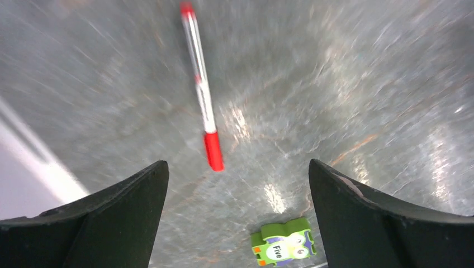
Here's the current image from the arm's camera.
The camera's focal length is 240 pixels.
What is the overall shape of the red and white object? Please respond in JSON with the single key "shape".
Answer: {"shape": "long and thin, like a stick"}
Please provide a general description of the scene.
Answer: Two black gripper fingers extend over a grey surface that shows some reflections of light. A slender red and white object lies on the surface, and a green item with a pale patch sits between the fingers at the bottom edge. Part of a pale object is visible at the left side.
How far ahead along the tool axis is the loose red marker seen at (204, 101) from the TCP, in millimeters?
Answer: roughly 73 mm
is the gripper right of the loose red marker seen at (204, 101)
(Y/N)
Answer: Y
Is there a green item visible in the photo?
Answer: Yes, a green item is visible near the bottom edge.
